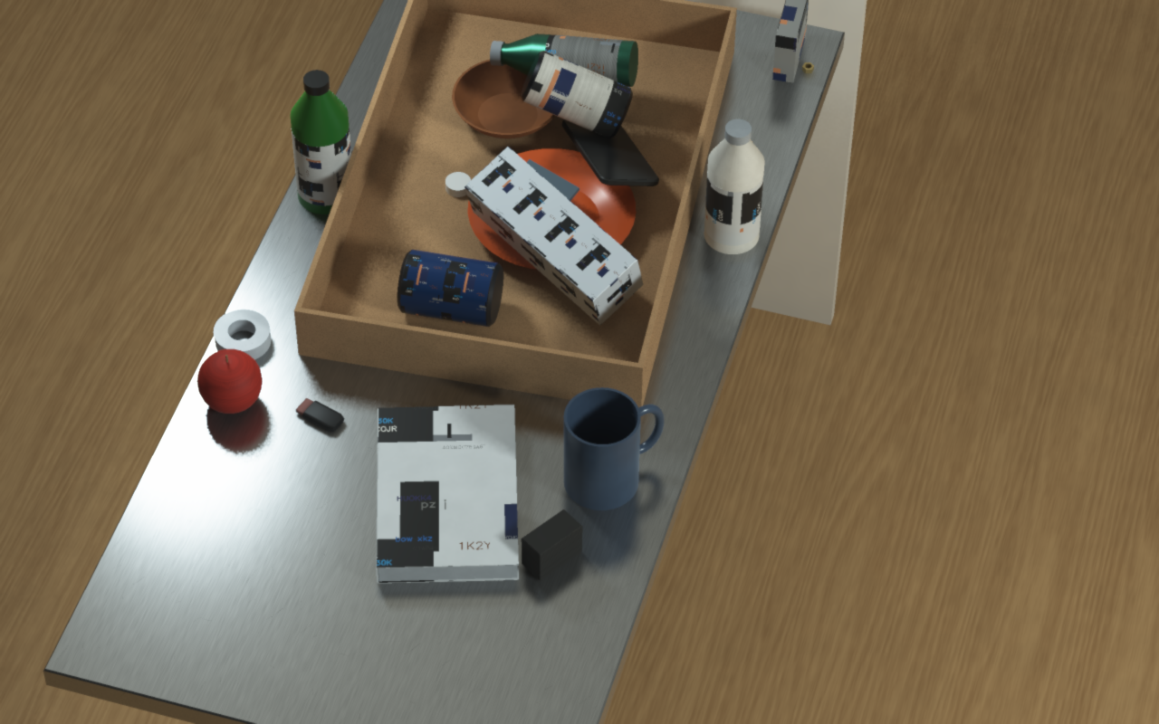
Q: From this vantage point, how far off is the bottle near 320,143?
A: 10.23 metres
B: 2.05 metres
C: 5.99 metres
D: 3.51 metres
A: D
Q: What's the camera depth reading for the mug near 605,447?
A: 3.23 metres
B: 8.76 metres
C: 5.32 metres
D: 1.96 metres
A: A
Q: At what distance from the camera does the box near 790,40 appear?
A: 3.70 metres
B: 5.32 metres
C: 2.57 metres
A: A
Q: Tell me the distance from the viewpoint to the cap near 456,184.
A: 1.90 metres
B: 3.61 metres
C: 1.00 metres
A: B
Q: Along the viewing direction, how far away is pixel 614,259?
A: 3.43 metres
B: 7.39 metres
A: A
Q: Please report the distance between the lens and pixel 467,341.
A: 3.37 metres
B: 1.58 metres
C: 7.19 metres
A: A
Q: how far between the box near 790,40 and the cap near 456,184
A: 0.45 metres
B: 0.66 metres
A: A
Q: Let me know the depth of pixel 336,352.
A: 3.44 metres
B: 2.29 metres
A: A
